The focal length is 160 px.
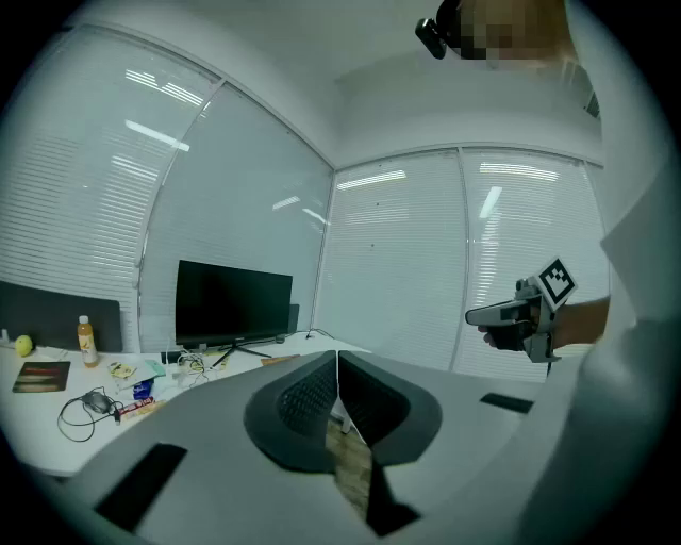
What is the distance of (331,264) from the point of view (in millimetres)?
1417

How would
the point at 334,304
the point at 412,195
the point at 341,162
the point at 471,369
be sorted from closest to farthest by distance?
the point at 471,369 < the point at 412,195 < the point at 334,304 < the point at 341,162

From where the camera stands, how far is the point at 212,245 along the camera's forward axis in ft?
2.35

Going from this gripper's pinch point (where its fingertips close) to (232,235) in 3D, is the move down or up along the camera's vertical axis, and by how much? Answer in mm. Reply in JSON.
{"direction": "up", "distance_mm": 265}

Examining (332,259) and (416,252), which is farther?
(332,259)

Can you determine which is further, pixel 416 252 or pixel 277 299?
pixel 416 252

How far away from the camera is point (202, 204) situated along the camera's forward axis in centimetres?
64.4

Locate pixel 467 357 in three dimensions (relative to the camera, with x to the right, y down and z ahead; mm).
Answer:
(805, 527, 776)

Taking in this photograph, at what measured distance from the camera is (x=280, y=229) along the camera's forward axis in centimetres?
107.9

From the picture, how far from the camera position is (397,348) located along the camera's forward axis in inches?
40.43

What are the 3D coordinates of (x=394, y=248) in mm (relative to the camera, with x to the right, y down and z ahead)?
(406, -178, 1130)

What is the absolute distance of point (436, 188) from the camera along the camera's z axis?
3.258 feet

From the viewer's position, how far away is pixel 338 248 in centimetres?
139.4

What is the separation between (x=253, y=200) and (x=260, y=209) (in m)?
0.07

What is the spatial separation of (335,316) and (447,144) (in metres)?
1.71

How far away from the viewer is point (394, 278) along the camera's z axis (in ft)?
3.63

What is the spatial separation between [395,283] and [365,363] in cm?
108.4

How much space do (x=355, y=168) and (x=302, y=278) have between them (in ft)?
3.82

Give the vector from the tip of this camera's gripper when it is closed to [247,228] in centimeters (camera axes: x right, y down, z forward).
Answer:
(-55.8, -32.3, 76.6)

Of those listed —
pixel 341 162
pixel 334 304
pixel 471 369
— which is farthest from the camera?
pixel 341 162

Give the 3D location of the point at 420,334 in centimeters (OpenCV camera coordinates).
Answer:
(54.4, 41.1, 95.9)

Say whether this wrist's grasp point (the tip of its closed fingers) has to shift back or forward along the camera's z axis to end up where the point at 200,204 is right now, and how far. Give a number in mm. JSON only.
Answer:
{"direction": "forward", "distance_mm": 525}

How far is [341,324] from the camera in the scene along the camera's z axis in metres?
1.29

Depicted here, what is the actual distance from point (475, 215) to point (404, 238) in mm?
517

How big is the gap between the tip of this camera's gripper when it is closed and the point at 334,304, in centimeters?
125.8

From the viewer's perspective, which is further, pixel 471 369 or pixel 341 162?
pixel 341 162

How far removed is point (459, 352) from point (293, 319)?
117.8 cm
